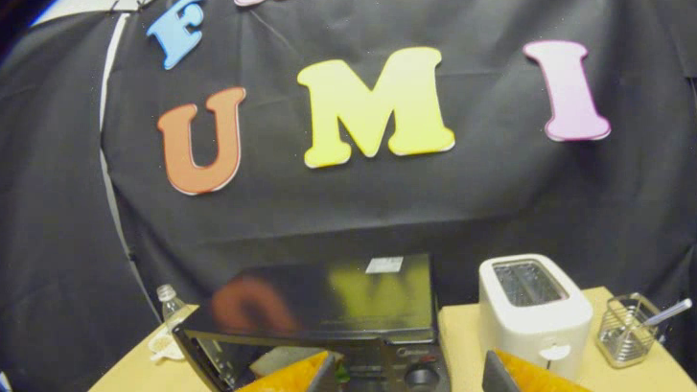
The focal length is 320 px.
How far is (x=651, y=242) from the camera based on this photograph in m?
0.508

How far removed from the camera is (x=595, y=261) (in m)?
0.570

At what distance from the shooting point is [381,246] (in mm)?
722

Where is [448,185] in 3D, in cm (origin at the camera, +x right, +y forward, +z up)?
(22.3, 67.1, 3.1)

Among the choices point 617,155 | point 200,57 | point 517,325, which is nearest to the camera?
point 517,325

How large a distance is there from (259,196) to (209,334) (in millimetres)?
529

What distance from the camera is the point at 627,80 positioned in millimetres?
494

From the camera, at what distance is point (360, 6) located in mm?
691

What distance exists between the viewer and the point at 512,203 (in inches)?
24.64

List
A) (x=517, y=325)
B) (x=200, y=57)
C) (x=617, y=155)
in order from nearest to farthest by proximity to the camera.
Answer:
(x=517, y=325)
(x=617, y=155)
(x=200, y=57)

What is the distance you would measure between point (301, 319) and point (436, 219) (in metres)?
0.444

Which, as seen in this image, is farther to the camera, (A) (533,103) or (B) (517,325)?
(A) (533,103)

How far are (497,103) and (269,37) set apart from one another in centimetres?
64.5

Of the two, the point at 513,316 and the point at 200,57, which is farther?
the point at 200,57

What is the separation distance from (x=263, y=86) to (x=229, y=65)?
6.19 inches

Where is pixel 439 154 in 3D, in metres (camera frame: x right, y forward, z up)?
(0.203, 0.674, 0.110)

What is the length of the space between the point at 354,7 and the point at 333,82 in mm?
273

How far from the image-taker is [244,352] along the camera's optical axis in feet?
1.273

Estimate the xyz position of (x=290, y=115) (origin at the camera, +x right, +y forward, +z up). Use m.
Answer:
(-0.153, 0.768, 0.238)

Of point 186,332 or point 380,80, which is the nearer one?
point 186,332

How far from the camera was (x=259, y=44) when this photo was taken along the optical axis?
0.766 metres

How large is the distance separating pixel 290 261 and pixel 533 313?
629 mm

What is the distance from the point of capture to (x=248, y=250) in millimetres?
826
